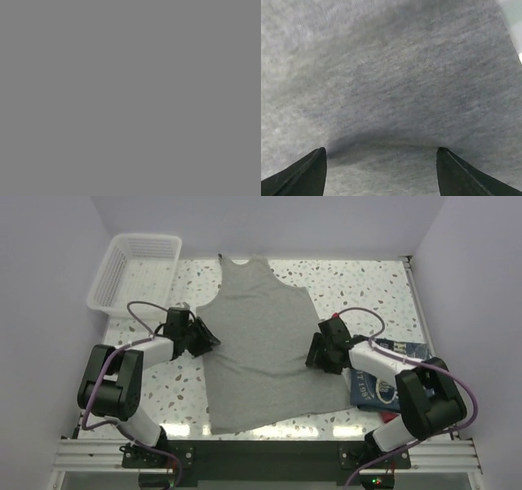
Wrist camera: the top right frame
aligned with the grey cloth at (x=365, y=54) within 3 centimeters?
Nope
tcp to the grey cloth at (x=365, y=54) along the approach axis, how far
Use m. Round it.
0.03 meters
